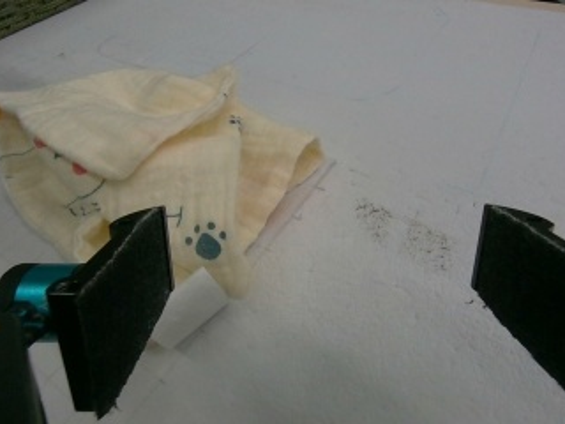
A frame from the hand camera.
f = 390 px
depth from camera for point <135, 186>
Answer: 16.9cm
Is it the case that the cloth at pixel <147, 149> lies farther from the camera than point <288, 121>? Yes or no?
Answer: no
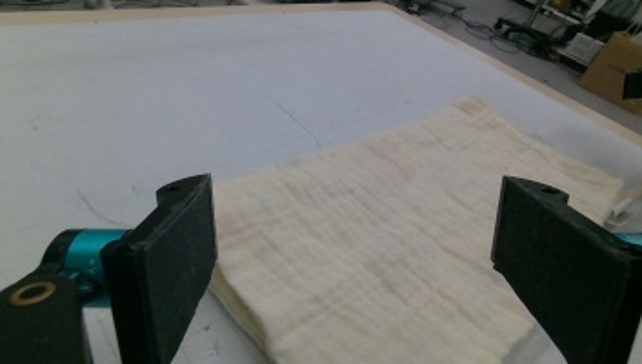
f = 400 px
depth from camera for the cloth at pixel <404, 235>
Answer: 22.3cm
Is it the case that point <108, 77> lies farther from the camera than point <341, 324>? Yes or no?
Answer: yes
